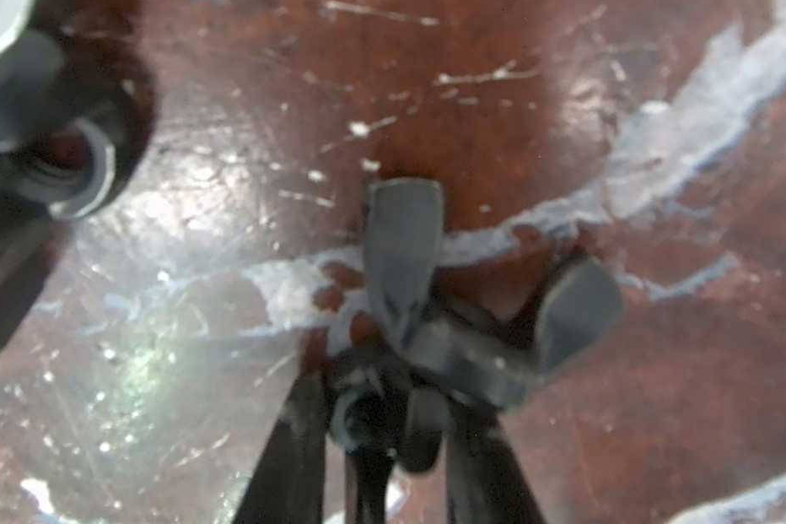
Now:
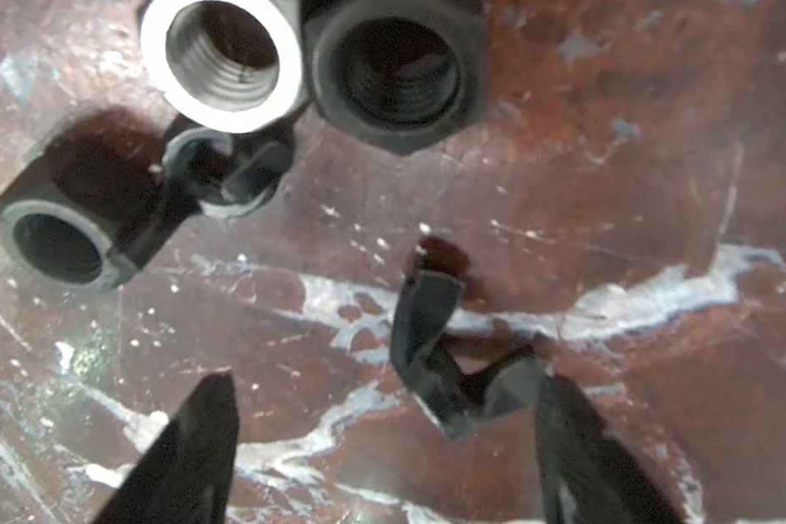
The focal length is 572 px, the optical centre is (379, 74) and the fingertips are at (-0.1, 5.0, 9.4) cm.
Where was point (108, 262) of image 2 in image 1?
out of view
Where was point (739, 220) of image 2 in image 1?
out of view
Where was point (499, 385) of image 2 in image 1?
[550, 316]
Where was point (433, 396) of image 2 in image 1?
[460, 362]
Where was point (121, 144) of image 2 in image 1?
out of view
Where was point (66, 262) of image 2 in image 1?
out of view
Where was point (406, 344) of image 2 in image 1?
[388, 298]
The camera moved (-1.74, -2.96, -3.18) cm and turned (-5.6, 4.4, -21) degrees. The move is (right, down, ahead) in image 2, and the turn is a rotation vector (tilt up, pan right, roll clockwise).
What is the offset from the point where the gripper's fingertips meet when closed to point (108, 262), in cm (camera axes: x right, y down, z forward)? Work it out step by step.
In image 1: out of view, so can't triangulate
Estimated depth: about 10.0 cm
Right of the camera: about -4.7 cm
Down from the camera: about 3.1 cm
Offset = (right, down, depth) - fingertips = (-4.7, 3.1, 10.0) - (-0.1, 5.0, 9.4) = (-4.6, -1.9, 0.6) cm
If I closed now, would that point be between the fingertips? maybe
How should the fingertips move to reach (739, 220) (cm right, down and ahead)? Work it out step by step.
In image 1: out of view, so can't triangulate
Estimated depth: about 9.6 cm
Right of the camera: about 6.1 cm
Down from the camera: about 2.3 cm
Offset = (right, down, depth) - fingertips = (6.1, 2.3, 9.6) - (-0.1, 5.0, 9.4) = (6.2, -2.7, 0.2) cm
If I closed now, would that point be between the fingertips? no
